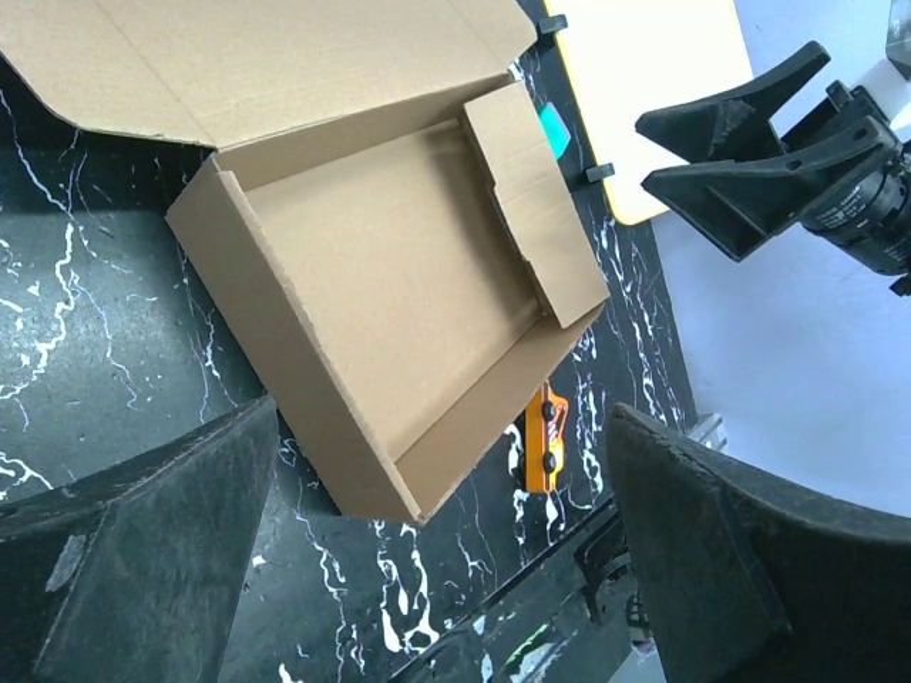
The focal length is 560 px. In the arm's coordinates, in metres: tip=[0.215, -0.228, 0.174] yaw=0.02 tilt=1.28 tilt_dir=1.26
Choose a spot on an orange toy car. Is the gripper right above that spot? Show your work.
Orange toy car: pixel (548, 409)
Going straight down, the gripper lands at: (187, 449)
Offset right in the picture ≈ 0.257 m
Offset up in the picture ≈ 0.046 m
Picture right, in the arm's axes = (cos(yaw), sin(yaw)) = (cos(0.02), sin(0.02)) = (1.000, 0.020)
Picture up, in the arm's axes = (-sin(yaw), cos(yaw)) = (-0.020, 1.000)
Move = offset right · picture right + offset up · picture up = 0.257 · (1.000, 0.020) + 0.046 · (-0.020, 1.000) = (0.256, 0.051) m
Target = tip + move = (0.215, -0.228) + (0.256, 0.051) = (0.471, -0.177) m
Length of the move = √(0.256² + 0.051²) = 0.261 m
Lined up (within 0.02 m)? 0.261 ≥ 0.02, so no
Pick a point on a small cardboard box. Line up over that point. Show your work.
Small cardboard box: pixel (377, 228)
Going straight down, the gripper lands at: (187, 449)
Offset right in the picture ≈ 0.102 m
Offset up in the picture ≈ 0.148 m
Picture right, in the arm's axes = (cos(yaw), sin(yaw)) = (cos(0.02), sin(0.02)) = (1.000, 0.020)
Picture up, in the arm's axes = (-sin(yaw), cos(yaw)) = (-0.020, 1.000)
Move = offset right · picture right + offset up · picture up = 0.102 · (1.000, 0.020) + 0.148 · (-0.020, 1.000) = (0.099, 0.150) m
Target = tip + move = (0.215, -0.228) + (0.099, 0.150) = (0.314, -0.078) m
Length of the move = √(0.099² + 0.150²) = 0.180 m
Lined up to begin with (within 0.02 m)? 0.180 ≥ 0.02, so no
